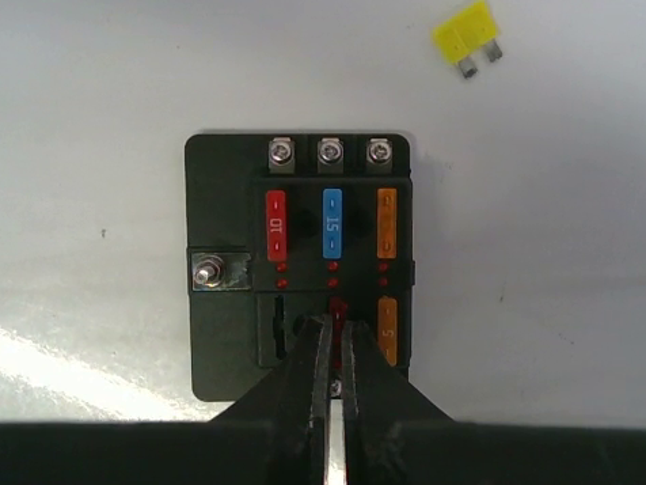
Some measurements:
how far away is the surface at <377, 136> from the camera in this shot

167 mm

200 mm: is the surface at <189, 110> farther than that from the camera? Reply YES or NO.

NO

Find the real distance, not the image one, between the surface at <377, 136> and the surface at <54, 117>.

102 mm

